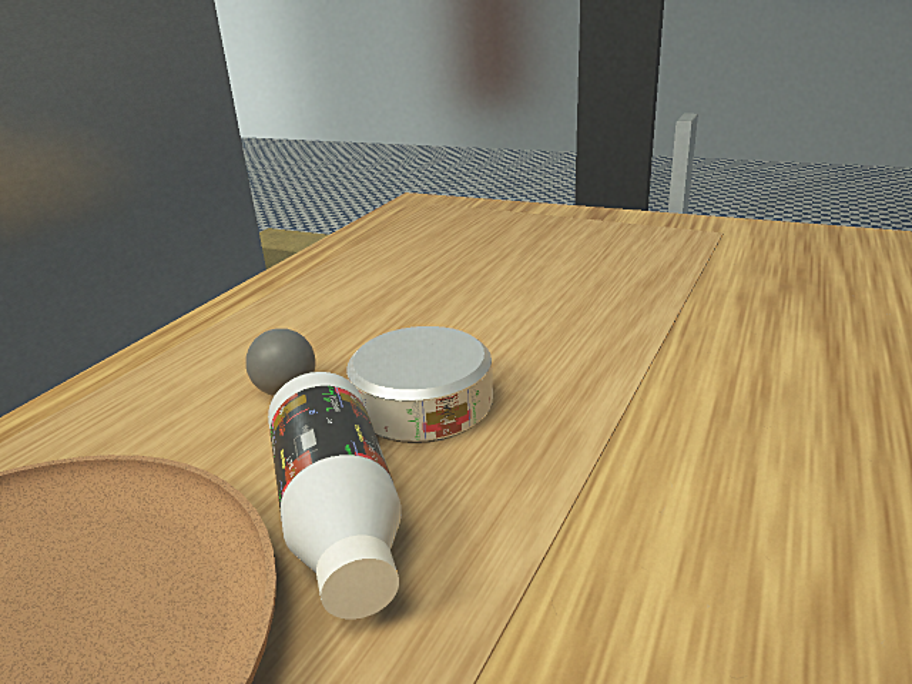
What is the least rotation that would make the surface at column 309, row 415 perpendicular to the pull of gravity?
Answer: 11°
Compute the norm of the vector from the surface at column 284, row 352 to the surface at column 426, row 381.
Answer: 96 mm
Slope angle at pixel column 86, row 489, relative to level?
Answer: 30°
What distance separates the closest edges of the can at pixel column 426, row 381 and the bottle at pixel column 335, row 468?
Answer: 4 mm
